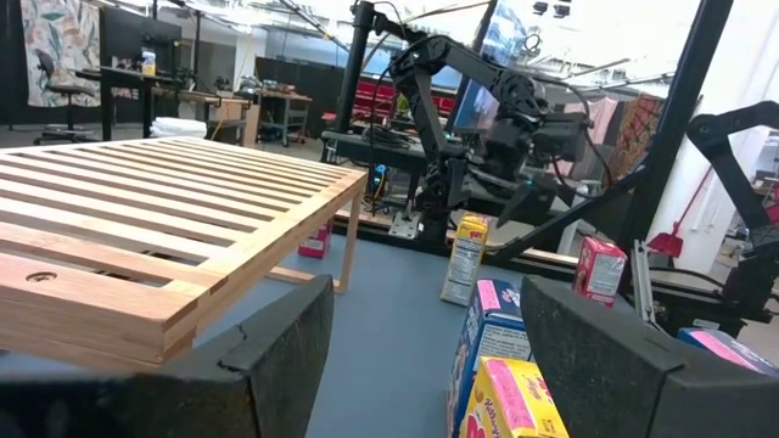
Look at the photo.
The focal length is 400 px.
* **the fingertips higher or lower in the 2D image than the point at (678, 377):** Higher
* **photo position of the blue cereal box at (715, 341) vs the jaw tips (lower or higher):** Lower
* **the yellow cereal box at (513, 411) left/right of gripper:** Right
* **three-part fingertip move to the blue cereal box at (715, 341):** Right by 10in, then down by 5in, then forward by 6in
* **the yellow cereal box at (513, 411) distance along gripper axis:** 2in
